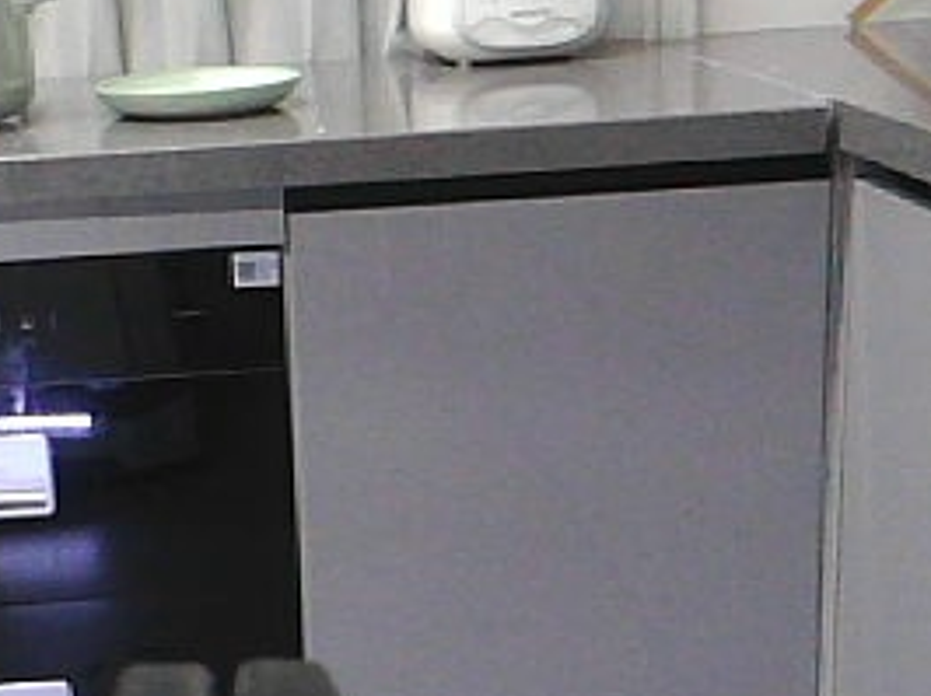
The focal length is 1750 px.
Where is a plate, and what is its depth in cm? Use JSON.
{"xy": [176, 96], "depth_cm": 154.7}
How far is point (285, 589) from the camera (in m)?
1.542
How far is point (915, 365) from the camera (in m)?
1.317
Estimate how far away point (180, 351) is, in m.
1.480
